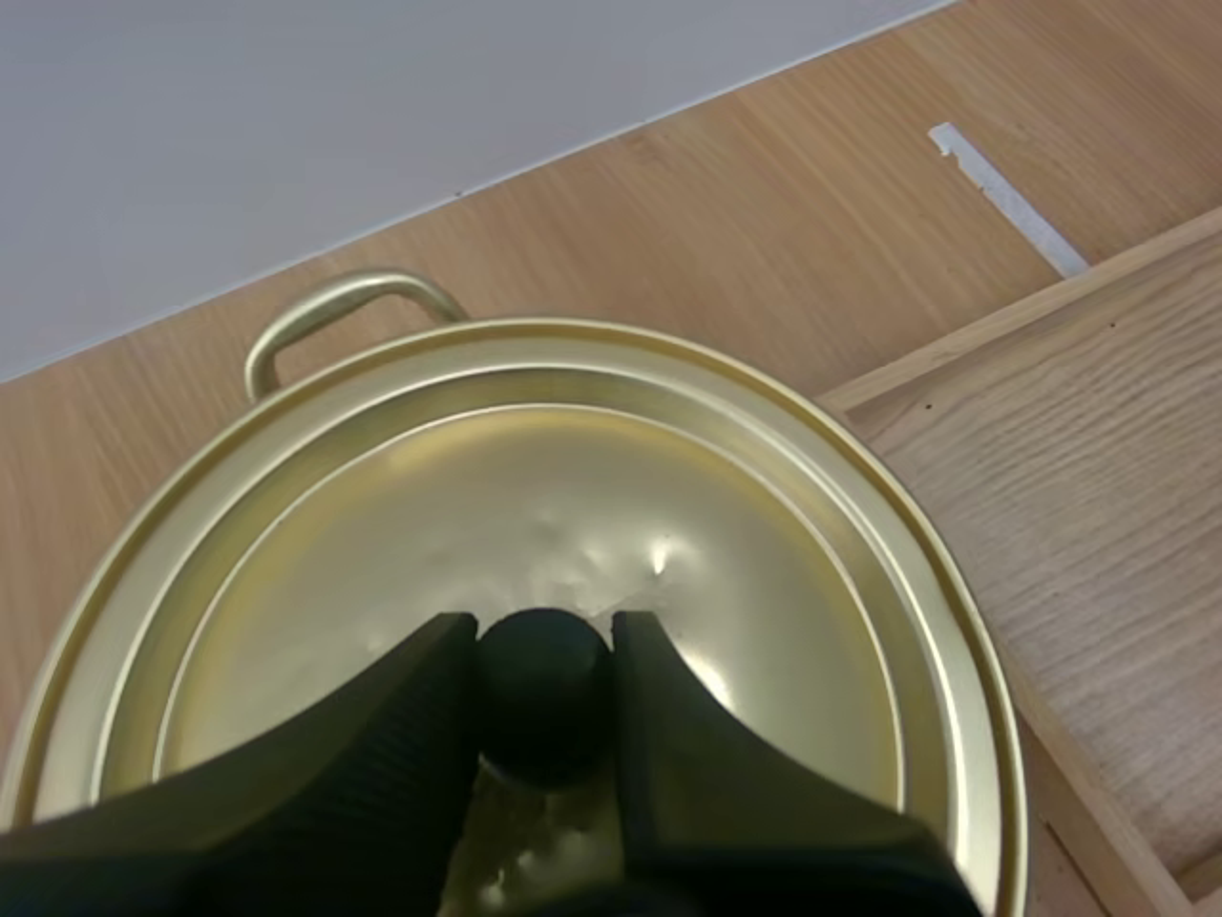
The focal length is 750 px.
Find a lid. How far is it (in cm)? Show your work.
Position in the image: (489, 469)
Endpoints: (121, 540), (978, 618)
Size in the image = sqrt((978 - 121)**2 + (618 - 540)**2) = 861 px
Physical size ~ 17.4 cm
Distance from the camera = focal length * physical size / size in the image = 750 * 17.4 / 861 = 15.2 cm
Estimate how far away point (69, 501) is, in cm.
24.3
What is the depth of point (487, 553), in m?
0.159
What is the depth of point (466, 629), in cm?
12.2
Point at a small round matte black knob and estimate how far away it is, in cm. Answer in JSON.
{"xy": [541, 660], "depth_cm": 11.3}
